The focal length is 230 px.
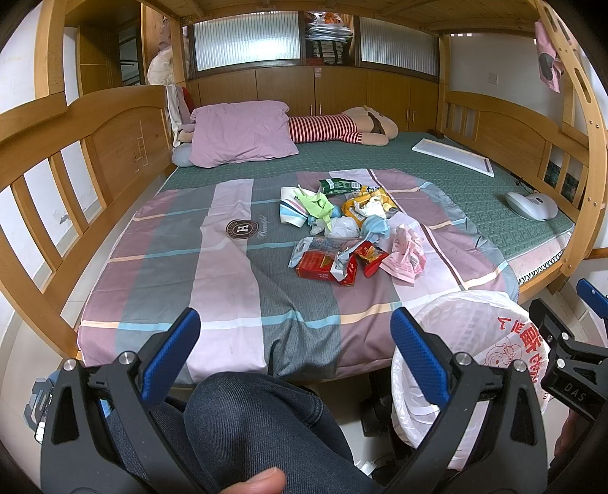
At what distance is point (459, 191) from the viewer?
703 millimetres

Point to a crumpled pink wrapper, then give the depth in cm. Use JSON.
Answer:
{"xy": [405, 255], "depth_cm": 40.4}

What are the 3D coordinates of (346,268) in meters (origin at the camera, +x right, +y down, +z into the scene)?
(0.089, 0.042, 0.398)

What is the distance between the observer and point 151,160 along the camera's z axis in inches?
32.79

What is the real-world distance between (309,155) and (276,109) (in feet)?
1.189

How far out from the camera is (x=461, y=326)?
327 mm

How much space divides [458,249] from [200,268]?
57.5cm

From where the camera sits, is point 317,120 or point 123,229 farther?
point 317,120

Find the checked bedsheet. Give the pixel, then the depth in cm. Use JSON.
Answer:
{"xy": [228, 274], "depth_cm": 44.2}

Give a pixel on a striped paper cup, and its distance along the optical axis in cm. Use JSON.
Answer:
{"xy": [291, 207], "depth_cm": 53.1}

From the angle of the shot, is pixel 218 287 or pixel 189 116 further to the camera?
pixel 189 116

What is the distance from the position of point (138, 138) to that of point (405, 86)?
1760mm

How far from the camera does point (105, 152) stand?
505 millimetres

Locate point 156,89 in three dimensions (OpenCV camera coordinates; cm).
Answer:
(-65.9, -73.6, 78.4)

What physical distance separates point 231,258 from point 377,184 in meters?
0.532

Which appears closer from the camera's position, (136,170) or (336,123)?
(136,170)

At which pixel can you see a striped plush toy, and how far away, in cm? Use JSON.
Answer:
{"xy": [342, 127], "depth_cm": 116.7}

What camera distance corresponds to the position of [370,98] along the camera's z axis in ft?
4.548

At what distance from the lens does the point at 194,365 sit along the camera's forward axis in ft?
0.984

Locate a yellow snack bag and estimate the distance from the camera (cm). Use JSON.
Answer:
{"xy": [349, 208], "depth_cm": 51.2}

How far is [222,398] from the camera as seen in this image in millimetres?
166

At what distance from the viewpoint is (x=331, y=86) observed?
1315mm

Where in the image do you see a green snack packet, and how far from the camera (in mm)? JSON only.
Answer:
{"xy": [340, 186], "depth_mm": 636}
